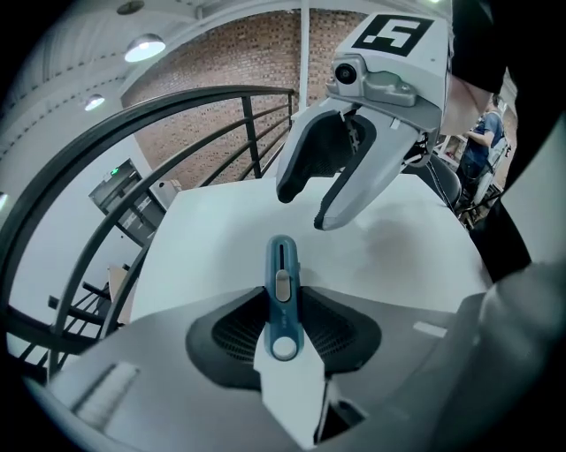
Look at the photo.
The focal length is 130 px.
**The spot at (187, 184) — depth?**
Close to 411.1 cm.

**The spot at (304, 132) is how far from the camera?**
About 10.6 cm.

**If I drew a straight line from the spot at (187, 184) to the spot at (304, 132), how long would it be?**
Around 542.7 cm.

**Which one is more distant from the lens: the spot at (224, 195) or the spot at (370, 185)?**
Looks like the spot at (224, 195).

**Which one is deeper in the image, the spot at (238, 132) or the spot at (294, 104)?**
I think the spot at (238, 132).

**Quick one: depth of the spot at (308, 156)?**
Around 12.2 cm.

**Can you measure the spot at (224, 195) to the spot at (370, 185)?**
Somewhere around 23.2 cm.

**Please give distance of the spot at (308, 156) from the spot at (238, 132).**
~320.4 cm

